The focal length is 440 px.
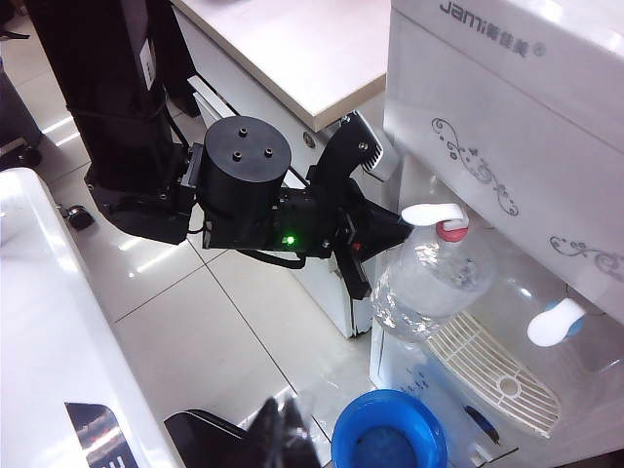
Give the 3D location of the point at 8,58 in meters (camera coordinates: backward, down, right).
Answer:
(-2.051, -0.806, -1.435)

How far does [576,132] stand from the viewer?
8.85 inches

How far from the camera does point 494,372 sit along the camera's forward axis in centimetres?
48.1

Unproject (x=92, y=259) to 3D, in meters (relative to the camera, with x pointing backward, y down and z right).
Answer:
(-1.372, 0.084, -0.694)

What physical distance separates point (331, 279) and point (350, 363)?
33.1 centimetres

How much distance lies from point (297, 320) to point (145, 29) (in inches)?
39.82

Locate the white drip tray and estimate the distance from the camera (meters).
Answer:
(492, 367), 0.484 meters

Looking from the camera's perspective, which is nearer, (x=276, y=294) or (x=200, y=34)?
(x=200, y=34)

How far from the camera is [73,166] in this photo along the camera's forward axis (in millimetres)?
1626

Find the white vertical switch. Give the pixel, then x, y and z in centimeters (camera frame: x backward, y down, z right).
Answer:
(429,213), at (-33.6, -1.5, 8.5)

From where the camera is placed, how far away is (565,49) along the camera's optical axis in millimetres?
207

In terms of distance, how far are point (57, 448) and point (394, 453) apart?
0.664 meters

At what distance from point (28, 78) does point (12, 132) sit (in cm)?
56.6

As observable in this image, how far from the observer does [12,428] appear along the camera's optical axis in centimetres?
31.4

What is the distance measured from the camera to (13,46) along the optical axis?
82.82 inches

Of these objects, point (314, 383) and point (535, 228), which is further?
point (314, 383)

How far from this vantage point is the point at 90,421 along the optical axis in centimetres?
31.3

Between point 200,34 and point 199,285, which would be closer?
point 200,34

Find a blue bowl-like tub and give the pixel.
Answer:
(388, 435)

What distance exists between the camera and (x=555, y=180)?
25.3cm
